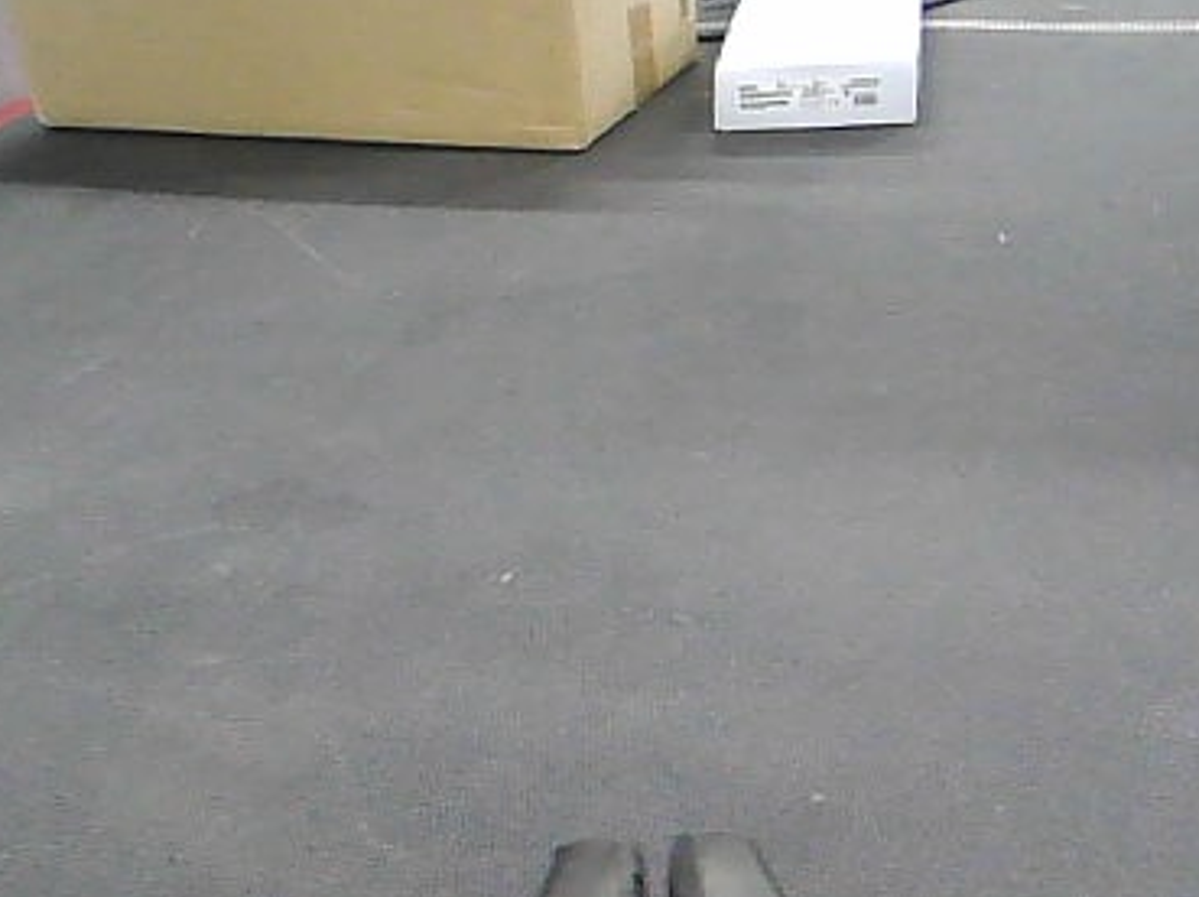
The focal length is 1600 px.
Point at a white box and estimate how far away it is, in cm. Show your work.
Location: (823, 40)
Opposite edges: (735, 14), (921, 14)
Size in pixels = 921 − 735 = 186 px
True size ≈ 13.8 cm
Distance from the camera = focal length × true size ÷ size in pixels = 1600 × 13.8 ÷ 186 = 118.7 cm
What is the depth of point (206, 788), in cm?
49.1
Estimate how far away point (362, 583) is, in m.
0.581
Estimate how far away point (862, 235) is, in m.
0.934
